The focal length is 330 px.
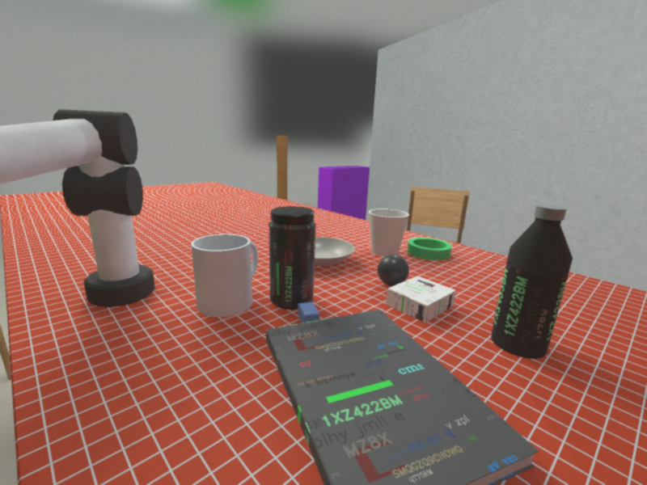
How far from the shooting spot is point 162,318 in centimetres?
46.8

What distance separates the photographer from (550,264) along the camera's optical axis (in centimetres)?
37.2

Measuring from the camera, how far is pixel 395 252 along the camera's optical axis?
0.750 meters

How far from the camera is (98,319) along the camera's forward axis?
45.9 centimetres

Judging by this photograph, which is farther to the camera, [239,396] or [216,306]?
[216,306]

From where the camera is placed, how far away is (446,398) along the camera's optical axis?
317mm

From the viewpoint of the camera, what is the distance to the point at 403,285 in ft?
1.750

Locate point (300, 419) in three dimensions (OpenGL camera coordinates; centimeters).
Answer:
(-2.1, -16.0, -29.9)

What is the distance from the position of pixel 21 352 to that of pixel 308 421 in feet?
1.163

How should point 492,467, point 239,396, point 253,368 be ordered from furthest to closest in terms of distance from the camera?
point 253,368
point 239,396
point 492,467

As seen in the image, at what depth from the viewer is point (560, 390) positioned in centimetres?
35.8

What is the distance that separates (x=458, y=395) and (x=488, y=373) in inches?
3.26

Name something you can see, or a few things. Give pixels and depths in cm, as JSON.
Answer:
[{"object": "jar", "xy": [291, 256], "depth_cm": 47.2}, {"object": "ball", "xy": [393, 270], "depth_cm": 56.8}, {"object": "bottle", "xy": [533, 286], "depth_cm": 38.5}]

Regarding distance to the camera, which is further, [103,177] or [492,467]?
[103,177]

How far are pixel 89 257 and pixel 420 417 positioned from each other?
2.287ft

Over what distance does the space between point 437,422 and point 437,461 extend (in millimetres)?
39

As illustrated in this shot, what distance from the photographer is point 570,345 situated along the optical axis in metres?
0.439

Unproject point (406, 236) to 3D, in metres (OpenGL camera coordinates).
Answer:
(0.228, 0.017, -0.915)
